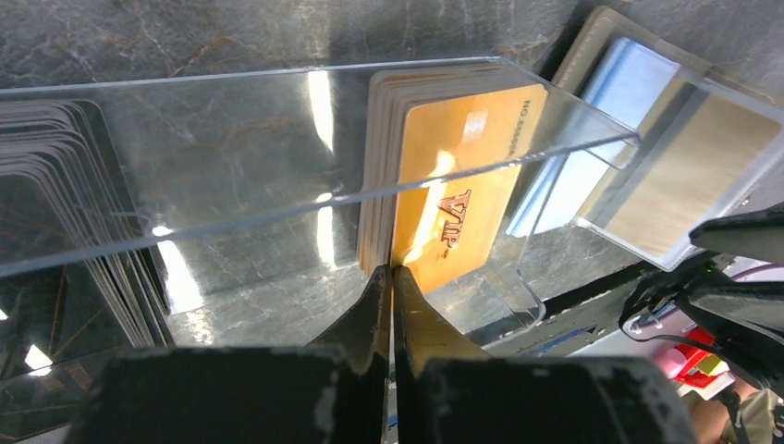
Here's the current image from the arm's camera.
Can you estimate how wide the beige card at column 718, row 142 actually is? 0.04 m
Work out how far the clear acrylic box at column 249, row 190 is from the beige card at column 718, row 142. 0.22 m
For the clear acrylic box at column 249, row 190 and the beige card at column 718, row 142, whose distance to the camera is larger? The beige card
